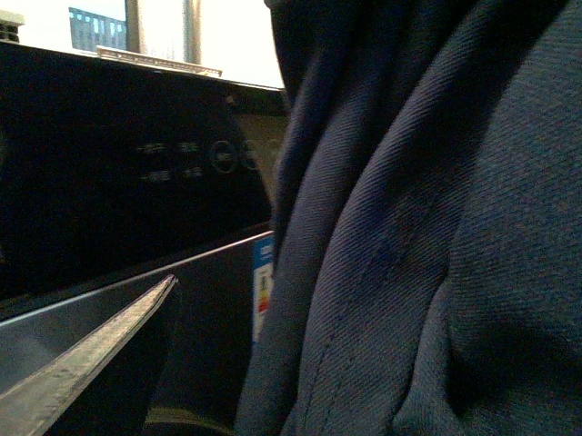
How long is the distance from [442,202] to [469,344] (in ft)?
0.092

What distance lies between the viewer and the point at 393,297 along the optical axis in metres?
0.077

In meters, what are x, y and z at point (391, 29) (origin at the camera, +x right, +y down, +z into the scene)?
(0.021, -0.041, 0.075)

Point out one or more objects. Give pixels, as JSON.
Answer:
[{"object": "white-and-blue label", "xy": [262, 290]}]

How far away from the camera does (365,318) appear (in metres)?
0.077

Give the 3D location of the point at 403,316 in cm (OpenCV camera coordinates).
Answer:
(2.4, 2.0, 7.6)

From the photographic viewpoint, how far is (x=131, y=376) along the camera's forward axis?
7.6cm

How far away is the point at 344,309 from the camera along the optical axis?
0.078 m

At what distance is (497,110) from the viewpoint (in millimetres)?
62

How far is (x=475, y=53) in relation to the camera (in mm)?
67

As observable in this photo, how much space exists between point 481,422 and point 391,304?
1.07 inches

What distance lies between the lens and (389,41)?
76 mm

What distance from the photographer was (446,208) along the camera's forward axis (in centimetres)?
7.3

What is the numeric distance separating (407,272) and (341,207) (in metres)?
0.021
